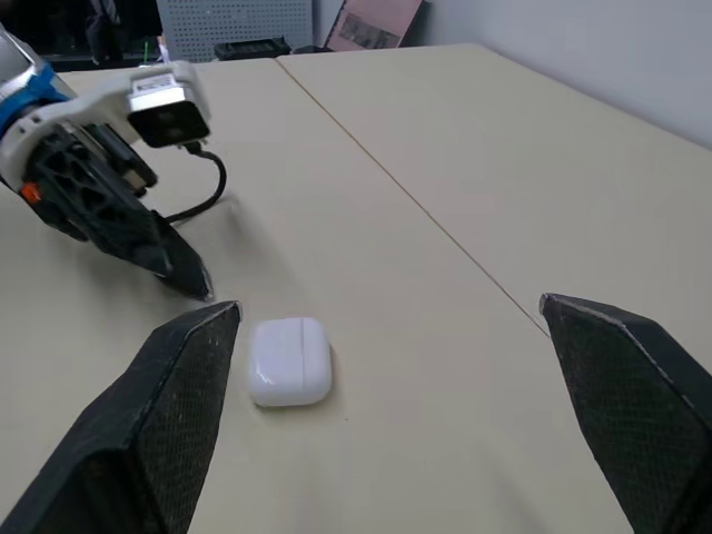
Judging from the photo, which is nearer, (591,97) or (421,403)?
(421,403)

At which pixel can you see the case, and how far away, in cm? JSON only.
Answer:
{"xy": [289, 362], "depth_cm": 21.9}

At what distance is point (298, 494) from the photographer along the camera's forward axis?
17.7 centimetres

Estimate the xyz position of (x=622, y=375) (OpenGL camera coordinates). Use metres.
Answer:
(0.045, -0.018, -0.073)

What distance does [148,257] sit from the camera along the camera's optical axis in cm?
23.2

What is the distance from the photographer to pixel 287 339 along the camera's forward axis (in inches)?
9.07

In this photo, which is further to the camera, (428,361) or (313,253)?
(313,253)

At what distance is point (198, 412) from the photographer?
76 millimetres

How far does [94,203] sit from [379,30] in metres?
0.858

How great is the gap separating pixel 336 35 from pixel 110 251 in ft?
3.165

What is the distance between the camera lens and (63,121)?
0.764ft

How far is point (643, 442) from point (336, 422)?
155 millimetres

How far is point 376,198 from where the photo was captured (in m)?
0.370

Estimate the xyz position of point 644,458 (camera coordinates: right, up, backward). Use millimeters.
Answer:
(46, -30, -68)

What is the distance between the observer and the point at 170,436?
0.212 feet

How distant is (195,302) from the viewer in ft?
0.862

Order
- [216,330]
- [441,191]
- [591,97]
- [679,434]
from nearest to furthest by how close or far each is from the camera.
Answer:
[679,434], [216,330], [441,191], [591,97]
